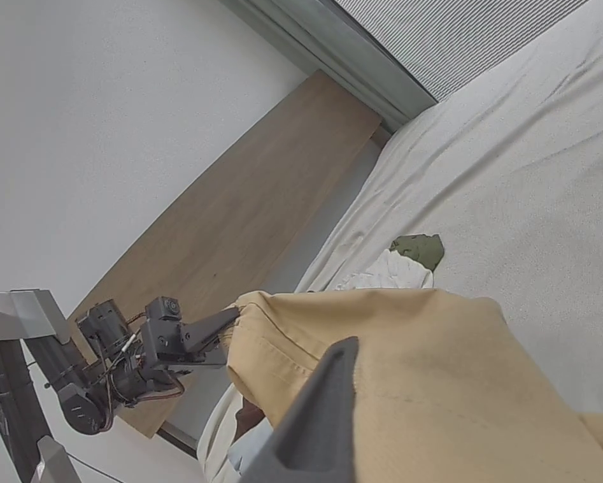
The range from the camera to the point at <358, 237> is 930 millimeters.
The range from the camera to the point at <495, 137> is 601 millimeters.
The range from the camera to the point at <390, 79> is 1219 millimeters.
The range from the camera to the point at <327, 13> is 1133 millimeters.
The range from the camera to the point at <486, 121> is 693 millimeters.
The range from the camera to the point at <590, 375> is 217 millimeters.
